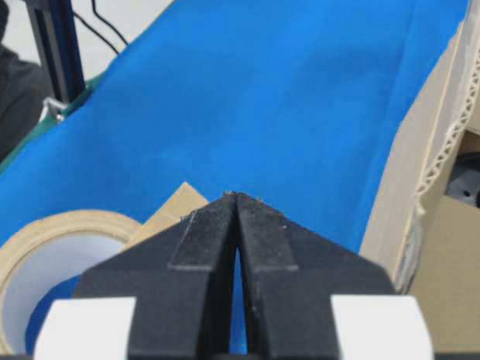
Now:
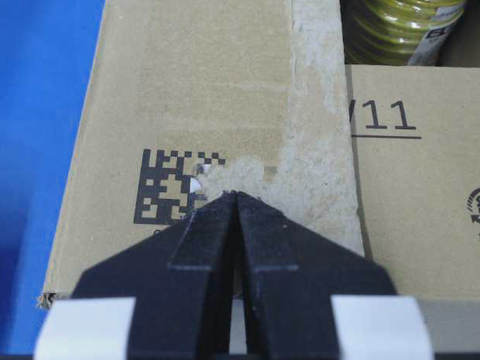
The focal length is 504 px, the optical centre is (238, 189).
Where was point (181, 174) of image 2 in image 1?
out of view
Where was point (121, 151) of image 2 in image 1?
[460, 312]
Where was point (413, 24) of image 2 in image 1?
out of view
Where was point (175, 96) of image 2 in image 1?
out of view
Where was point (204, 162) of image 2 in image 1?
out of view
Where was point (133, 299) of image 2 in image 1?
on the gripper
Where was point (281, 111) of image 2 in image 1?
out of view
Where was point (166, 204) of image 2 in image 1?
out of view
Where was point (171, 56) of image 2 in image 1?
out of view
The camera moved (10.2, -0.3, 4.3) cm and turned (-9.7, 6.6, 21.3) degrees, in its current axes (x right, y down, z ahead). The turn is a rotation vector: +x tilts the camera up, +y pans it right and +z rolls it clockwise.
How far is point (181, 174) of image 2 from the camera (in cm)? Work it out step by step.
Match in image 1: out of view, so can't triangulate
Depth by eye ~ 15.3 cm
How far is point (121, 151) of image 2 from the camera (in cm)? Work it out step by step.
Match in image 1: (460, 312)
Lens distortion: small
Corrected for the turn = (460, 312) rotated by (9.7, -6.6, -21.3) degrees = (405, 150)
Shift in x = 405 - 121 = 284 px
Pixels from centre = 405 - 238 = 167 px
Depth = (focal length * move right - pixels from centre * move ahead) / shift = (504 * 10.2 - 167 * 4.3) / 284 = (5140.8 - 718.1) / 284 = 4422.7 / 284 = 15.6 cm
